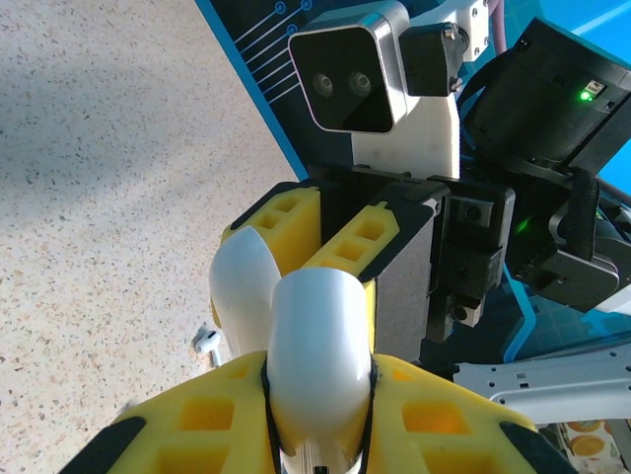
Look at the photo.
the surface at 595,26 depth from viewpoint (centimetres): 45
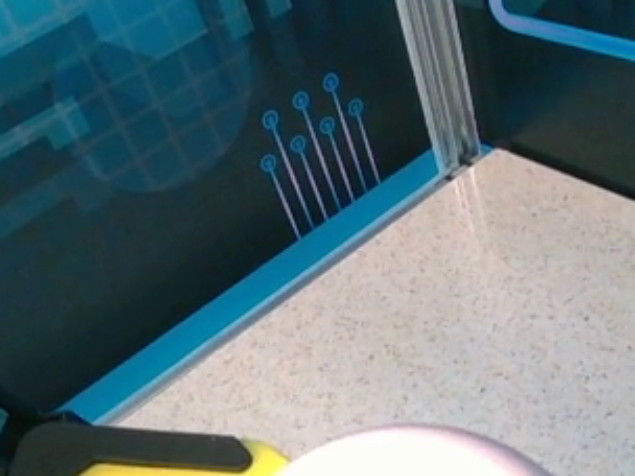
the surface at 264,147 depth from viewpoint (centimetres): 79
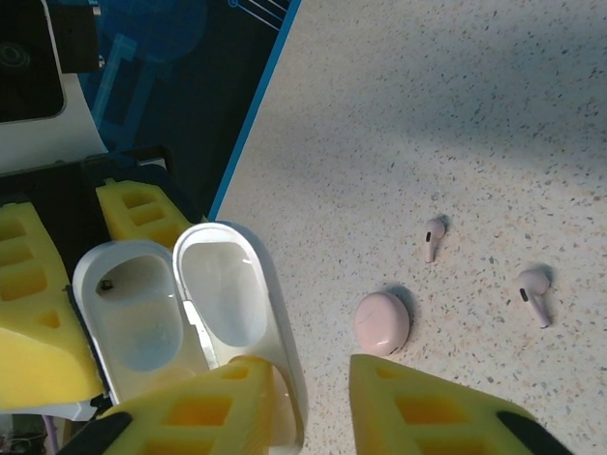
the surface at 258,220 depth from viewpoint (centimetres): 55
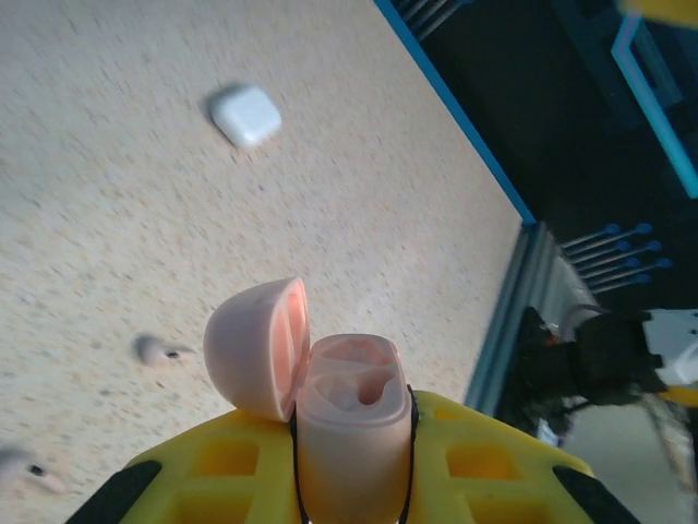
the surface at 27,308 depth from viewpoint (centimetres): 22
